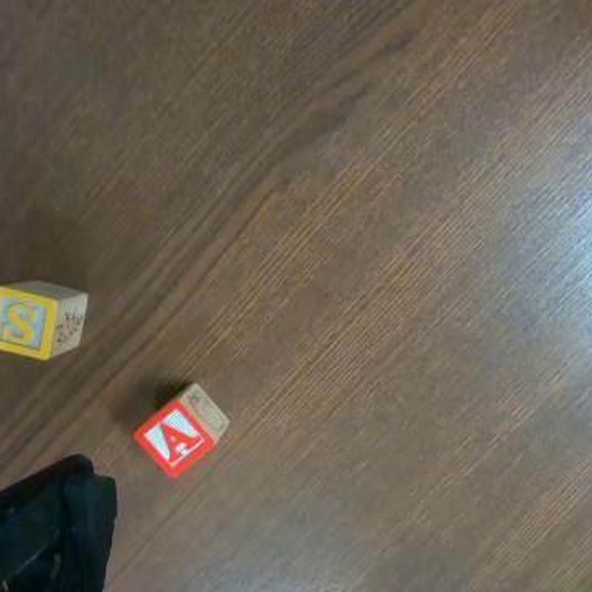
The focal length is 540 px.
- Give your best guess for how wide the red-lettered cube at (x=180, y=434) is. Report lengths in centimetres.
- Somewhere near 3.9cm.
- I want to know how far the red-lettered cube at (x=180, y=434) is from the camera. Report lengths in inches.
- Around 10.3in.
